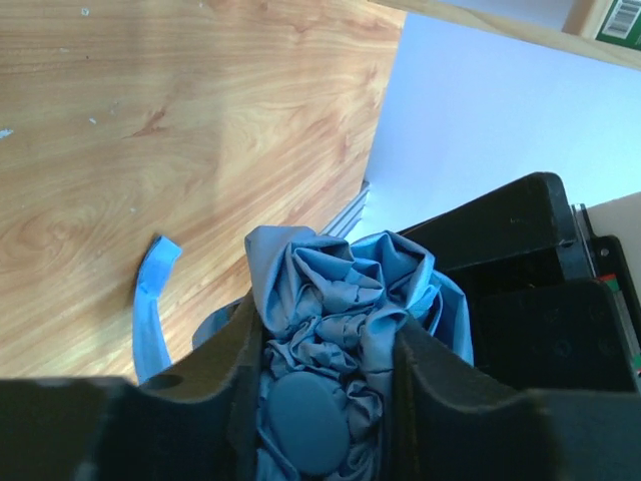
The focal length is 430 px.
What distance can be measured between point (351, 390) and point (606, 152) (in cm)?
69.2

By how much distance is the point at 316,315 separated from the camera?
4.09 inches

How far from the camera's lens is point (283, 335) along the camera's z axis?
10.2 cm

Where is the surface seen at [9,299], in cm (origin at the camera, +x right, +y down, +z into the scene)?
(-12.2, 2.3, 17.2)

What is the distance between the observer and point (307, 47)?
0.344 metres

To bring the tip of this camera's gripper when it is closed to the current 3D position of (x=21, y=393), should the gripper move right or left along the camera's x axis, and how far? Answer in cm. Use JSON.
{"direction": "left", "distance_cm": 2.6}

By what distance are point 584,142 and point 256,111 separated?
546 millimetres

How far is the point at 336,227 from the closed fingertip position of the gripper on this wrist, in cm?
51.5

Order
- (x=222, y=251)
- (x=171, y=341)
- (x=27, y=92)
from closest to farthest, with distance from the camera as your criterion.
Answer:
1. (x=27, y=92)
2. (x=171, y=341)
3. (x=222, y=251)

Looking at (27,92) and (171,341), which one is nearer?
(27,92)

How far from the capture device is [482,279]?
0.476 feet

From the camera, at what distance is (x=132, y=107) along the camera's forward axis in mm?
196

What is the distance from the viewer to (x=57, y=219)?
18.0cm

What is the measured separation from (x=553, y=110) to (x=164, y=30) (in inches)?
23.76

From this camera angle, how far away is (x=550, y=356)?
0.134 metres

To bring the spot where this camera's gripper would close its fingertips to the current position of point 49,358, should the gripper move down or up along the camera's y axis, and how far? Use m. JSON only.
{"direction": "down", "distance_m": 0.036}

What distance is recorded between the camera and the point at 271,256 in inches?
4.42

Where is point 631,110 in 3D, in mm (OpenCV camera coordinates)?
(436, -182, 589)

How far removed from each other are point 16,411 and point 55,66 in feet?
0.527

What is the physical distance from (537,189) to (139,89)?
170 millimetres

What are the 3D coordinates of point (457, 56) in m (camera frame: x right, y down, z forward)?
(0.205, -0.275, 0.643)

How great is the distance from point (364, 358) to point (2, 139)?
0.462 feet

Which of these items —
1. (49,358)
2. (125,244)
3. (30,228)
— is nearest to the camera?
(30,228)

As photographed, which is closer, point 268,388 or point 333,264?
point 268,388

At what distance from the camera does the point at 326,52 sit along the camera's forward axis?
0.383 metres

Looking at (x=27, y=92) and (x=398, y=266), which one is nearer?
(x=398, y=266)

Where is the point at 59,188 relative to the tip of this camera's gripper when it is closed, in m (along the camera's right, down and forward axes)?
(-0.108, -0.040, 0.027)
